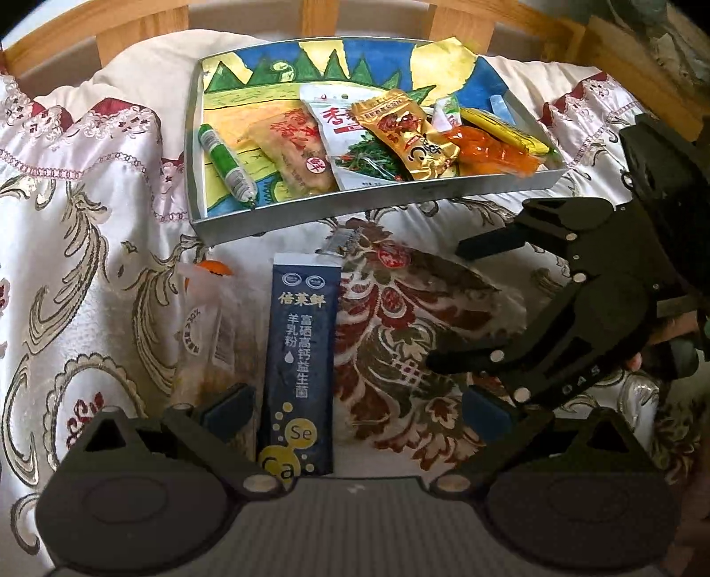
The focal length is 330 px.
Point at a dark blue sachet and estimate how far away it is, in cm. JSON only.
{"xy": [301, 363], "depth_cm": 17.6}
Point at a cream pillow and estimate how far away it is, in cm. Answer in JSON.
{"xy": [147, 75], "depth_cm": 22.2}
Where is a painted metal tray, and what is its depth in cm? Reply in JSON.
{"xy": [377, 204], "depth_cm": 24.8}
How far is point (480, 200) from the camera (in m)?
0.268
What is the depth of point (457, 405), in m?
0.183
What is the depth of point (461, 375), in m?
0.192
